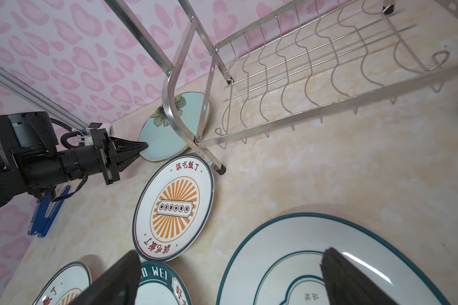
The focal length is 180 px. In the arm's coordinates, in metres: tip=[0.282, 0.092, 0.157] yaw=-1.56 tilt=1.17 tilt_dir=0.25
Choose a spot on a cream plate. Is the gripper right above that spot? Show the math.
Cream plate: at (272, 285)
Where the gripper would land: (294, 282)
Offset right in the image ≈ -0.024 m
Offset up in the image ≈ -0.002 m
Image right, in the arm's axes = (cos(yaw), sin(yaw)) = (cos(-1.56), sin(-1.56)) = (0.011, -1.000)
Image up, in the arm's axes = (-sin(yaw), cos(yaw)) = (1.000, 0.011)
Move = offset right × image right + offset up × image up = -0.024 × (0.011, -1.000) + (-0.002) × (1.000, 0.011) = (-0.002, 0.024) m
New position = tip + move = (0.282, 0.092) + (-0.002, 0.024) = (0.280, 0.116) m
Length of the move = √((-0.002)² + 0.024²) = 0.024 m
Lined up (within 0.02 m)? 0.024 ≥ 0.02, so no
